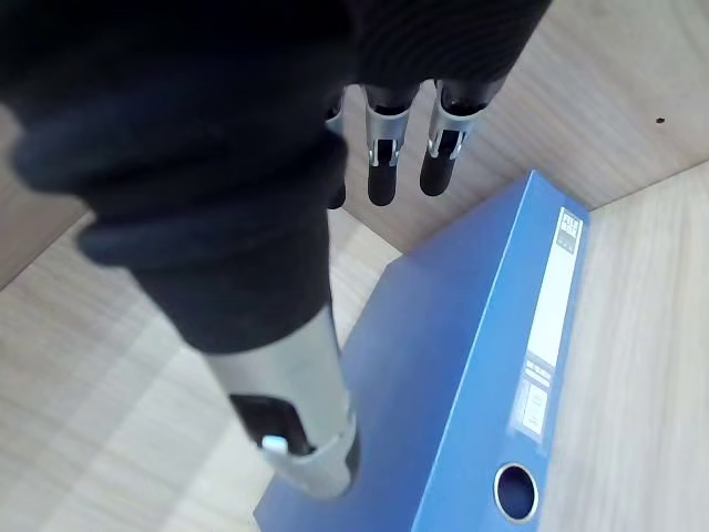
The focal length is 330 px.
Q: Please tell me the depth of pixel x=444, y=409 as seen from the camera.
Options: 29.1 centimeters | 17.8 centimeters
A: 17.8 centimeters
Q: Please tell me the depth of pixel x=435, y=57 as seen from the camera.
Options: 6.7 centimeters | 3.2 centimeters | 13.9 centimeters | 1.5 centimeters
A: 6.7 centimeters
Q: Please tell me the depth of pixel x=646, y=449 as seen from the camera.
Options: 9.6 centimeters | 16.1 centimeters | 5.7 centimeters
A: 16.1 centimeters
